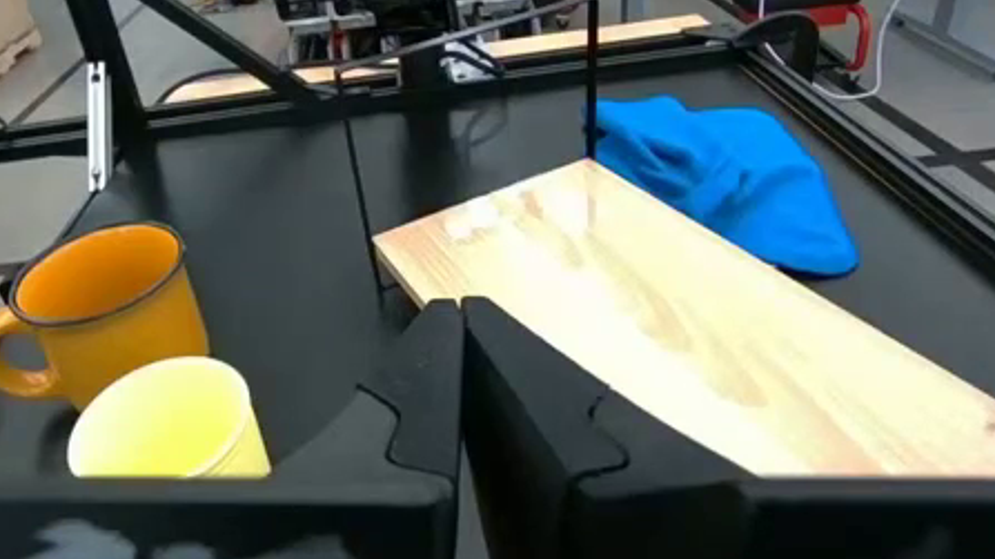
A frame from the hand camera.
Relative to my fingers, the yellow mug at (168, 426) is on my left.
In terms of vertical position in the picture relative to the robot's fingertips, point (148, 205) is further up.
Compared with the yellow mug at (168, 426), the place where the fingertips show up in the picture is higher.
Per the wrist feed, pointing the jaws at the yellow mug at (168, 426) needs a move down.
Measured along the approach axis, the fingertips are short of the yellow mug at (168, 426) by 21 cm.
